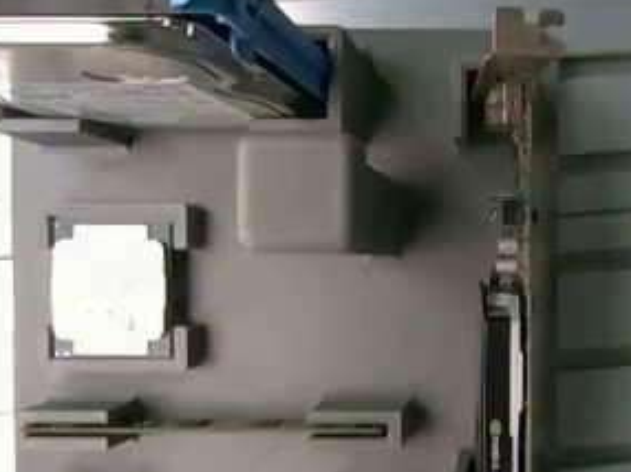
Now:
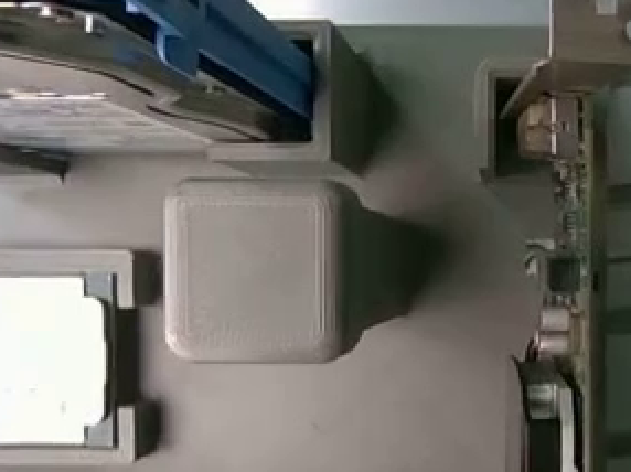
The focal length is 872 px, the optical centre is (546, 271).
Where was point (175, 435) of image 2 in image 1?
[218, 350]
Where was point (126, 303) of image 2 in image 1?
[181, 245]
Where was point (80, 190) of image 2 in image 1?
[143, 158]
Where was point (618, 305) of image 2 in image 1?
[567, 250]
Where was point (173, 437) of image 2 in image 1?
[217, 351]
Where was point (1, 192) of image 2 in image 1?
[81, 160]
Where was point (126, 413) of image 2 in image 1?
[181, 331]
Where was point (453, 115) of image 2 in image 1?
[436, 99]
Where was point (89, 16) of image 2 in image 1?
[191, 25]
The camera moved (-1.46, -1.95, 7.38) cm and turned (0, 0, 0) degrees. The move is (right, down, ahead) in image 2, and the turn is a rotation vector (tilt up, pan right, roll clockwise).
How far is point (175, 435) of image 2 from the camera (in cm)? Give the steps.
In image 1: (218, 350)
Lens distortion: small
Corrected for the turn = (218, 350) rotated by (0, 0, 0) degrees = (218, 350)
Shift in y = 350 - 435 = -85 px
Pixels from centre = 350 - 271 = 79 px
Depth = (focal length · move down - pixels from centre · move ahead) / shift = (872 · (-1.95) - 79 · 7.38) / (-85) = (-1700.4 - 583.02) / (-85) = -2283.42 / (-85) = 26.9 cm
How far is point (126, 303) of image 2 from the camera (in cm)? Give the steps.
In image 1: (181, 245)
Lens distortion: small
Corrected for the turn = (181, 245) rotated by (0, 0, 0) degrees = (181, 245)
Shift in y = 245 - 303 = -58 px
Pixels from centre = 245 - 271 = -26 px
Depth = (focal length · move down - pixels from centre · move ahead) / shift = (872 · (-1.95) - (-26) · 7.38) / (-58) = (-1700.4 - (-191.88)) / (-58) = -1508.52 / (-58) = 26.0 cm
